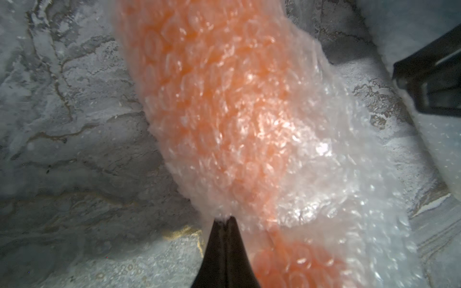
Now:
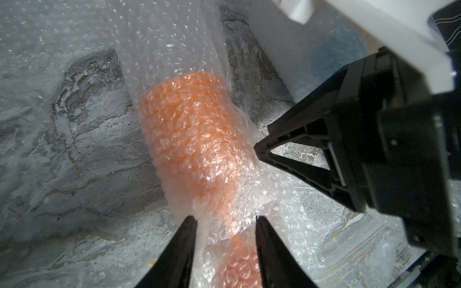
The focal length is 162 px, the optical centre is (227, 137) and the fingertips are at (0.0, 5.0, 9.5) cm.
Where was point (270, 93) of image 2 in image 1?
[335, 23]
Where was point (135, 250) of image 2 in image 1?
[147, 219]
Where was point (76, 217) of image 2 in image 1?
[71, 171]
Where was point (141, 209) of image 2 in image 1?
[155, 168]
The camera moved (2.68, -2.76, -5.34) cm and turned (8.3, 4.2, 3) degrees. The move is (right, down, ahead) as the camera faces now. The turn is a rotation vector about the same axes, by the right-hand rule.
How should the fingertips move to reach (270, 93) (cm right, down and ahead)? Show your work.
Match in image 1: (335, 23)
Lens distortion: small
Without the rotation = (335, 23) rotated by (-8.3, -4.2, -3) degrees = (306, 54)
Disparity in y = 54 − 93 = -39 px
Pixels from centre = 54 − 137 = -83 px
Depth = (focal length × move down − pixels from centre × move ahead) / disparity = (162 × (-2.76) − (-83) × (-5.34)) / (-39) = (-447.12 − 443.22) / (-39) = -890.34 / (-39) = 22.8 cm
Right of the camera ≈ 6.1 cm
Down from the camera ≈ -5.7 cm
From the fingertips = (right, down, depth) − fingertips = (6.1, -5.7, 22.8) − (0.0, 5.0, 9.5) = (6.1, -10.7, 13.3) cm
Between the fingers? no
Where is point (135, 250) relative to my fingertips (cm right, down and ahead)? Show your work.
Match in image 1: (147, 219)
Lens distortion: small, but non-square pixels can throw off triangulation
Depth by eye ≈ 16.5 cm
Right of the camera ≈ -9.4 cm
Down from the camera ≈ 10.9 cm
From the fingertips = (right, down, depth) − fingertips = (-9.4, 10.9, 16.5) − (0.0, 5.0, 9.5) = (-9.4, 5.9, 7.0) cm
Between the fingers? no
